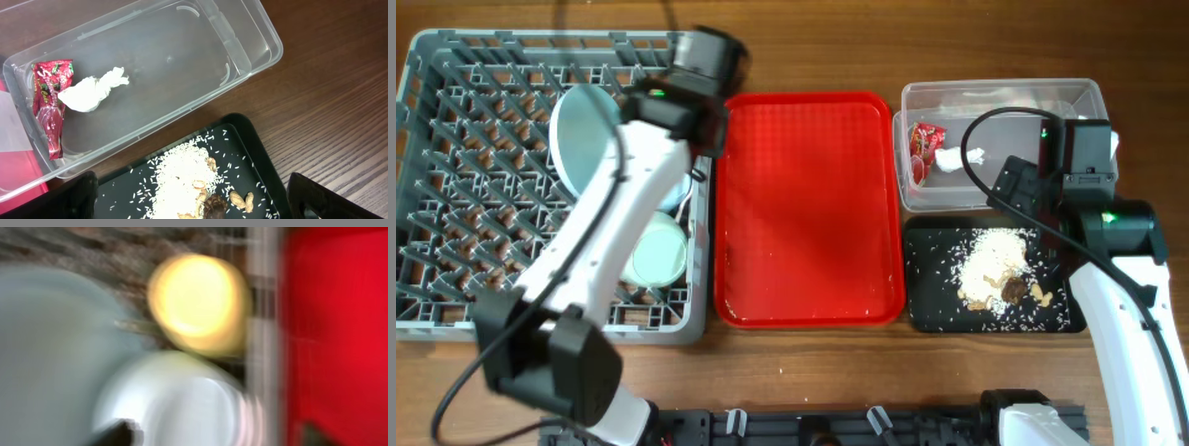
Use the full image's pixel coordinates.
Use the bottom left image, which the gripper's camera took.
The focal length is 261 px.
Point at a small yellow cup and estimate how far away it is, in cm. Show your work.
Location: (198, 303)
Edges: (189, 351), (207, 256)
Apparent span = √((207 - 189)² + (351 - 256)²) = 97 px
True span ≈ 6.9 cm
Distance from the camera = focal length · true span / apparent span = 261 · 6.9 / 97 = 18.6 cm
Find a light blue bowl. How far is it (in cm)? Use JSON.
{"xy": [41, 363], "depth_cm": 25.2}
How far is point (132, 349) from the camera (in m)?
0.269
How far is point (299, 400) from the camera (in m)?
0.256
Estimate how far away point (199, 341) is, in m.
0.181
